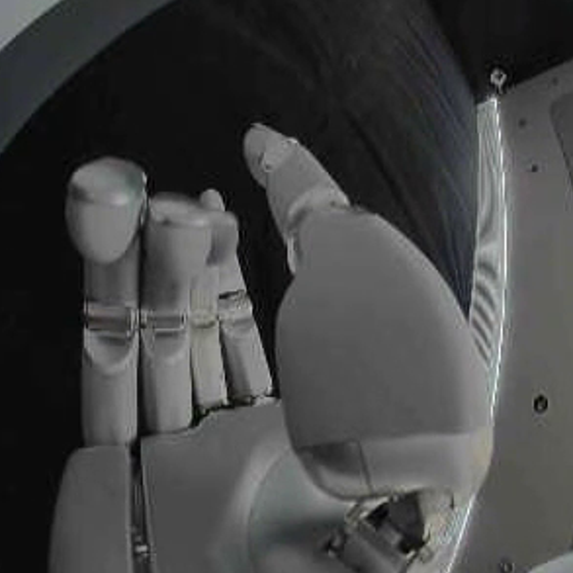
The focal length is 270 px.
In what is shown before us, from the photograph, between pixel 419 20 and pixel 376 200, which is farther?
pixel 419 20

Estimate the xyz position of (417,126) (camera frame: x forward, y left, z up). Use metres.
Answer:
(1.191, -0.706, 0.661)

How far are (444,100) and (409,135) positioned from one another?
768mm

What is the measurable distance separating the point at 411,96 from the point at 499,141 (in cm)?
124.4

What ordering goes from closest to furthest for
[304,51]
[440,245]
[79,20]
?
[79,20] → [304,51] → [440,245]

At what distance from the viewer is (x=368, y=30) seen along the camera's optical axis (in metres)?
1.057

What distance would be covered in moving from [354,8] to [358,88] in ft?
1.594

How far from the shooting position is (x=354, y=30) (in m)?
0.993

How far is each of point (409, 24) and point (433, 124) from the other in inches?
27.87

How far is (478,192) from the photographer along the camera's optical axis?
160.5 cm

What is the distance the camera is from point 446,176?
131.4cm

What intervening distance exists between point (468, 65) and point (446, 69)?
77.1 centimetres

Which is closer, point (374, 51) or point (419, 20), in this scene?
point (374, 51)

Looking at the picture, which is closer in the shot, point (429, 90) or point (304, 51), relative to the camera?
point (304, 51)

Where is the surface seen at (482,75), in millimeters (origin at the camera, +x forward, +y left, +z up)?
(1943, -2090, 1685)

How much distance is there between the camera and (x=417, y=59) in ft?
4.349

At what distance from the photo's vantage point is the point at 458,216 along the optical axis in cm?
135.1

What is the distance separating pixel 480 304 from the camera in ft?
4.220

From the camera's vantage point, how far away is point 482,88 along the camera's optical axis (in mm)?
2027

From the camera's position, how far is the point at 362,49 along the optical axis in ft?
3.289

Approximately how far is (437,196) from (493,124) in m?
1.498

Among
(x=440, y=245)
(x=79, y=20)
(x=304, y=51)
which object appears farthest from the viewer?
(x=440, y=245)

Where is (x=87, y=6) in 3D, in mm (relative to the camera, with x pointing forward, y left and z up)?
(165, 216, 236)
